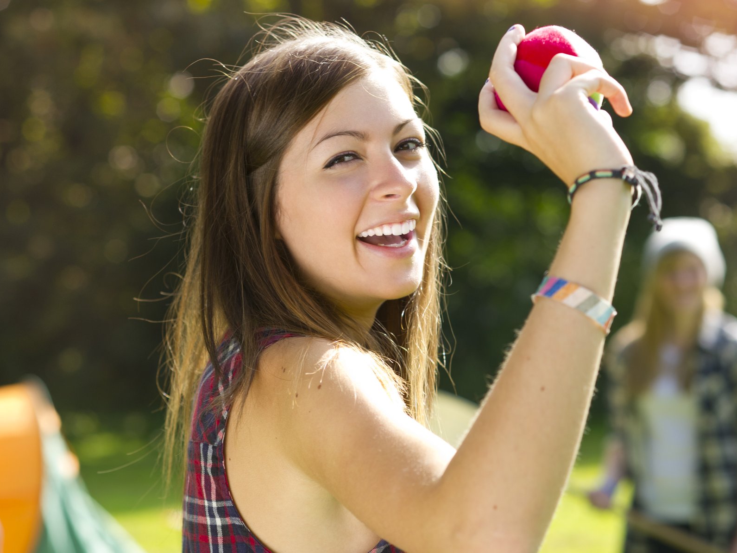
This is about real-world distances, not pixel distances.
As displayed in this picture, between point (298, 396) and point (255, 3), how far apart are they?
44.9 feet

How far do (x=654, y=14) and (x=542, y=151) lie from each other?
14.7 m

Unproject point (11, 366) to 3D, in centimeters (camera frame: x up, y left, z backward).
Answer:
(-153, 603, -1524)

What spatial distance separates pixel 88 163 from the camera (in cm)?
1509

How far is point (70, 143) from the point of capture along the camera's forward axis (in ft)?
51.3

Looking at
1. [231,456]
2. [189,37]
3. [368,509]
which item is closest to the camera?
[368,509]

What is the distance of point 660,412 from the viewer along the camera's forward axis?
12.6ft

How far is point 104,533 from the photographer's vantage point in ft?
20.8

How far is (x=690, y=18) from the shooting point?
47.4 feet

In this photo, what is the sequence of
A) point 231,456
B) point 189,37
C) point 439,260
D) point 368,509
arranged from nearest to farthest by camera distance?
point 368,509 < point 231,456 < point 439,260 < point 189,37

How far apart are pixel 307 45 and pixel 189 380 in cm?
64

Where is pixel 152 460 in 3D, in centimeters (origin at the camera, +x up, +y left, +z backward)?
(-274, 321, -1338)

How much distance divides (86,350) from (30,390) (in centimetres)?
881

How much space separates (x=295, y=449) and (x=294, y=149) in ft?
1.63

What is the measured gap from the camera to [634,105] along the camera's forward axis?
49.4 ft

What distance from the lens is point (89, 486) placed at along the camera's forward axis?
451 inches

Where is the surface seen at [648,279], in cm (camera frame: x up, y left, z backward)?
(-1, -126, -406)

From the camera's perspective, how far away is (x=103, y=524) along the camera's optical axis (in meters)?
6.49

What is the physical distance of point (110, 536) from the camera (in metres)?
6.35

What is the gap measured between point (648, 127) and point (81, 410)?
1085 cm

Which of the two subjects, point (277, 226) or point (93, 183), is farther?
point (93, 183)

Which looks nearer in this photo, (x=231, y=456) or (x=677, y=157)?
(x=231, y=456)
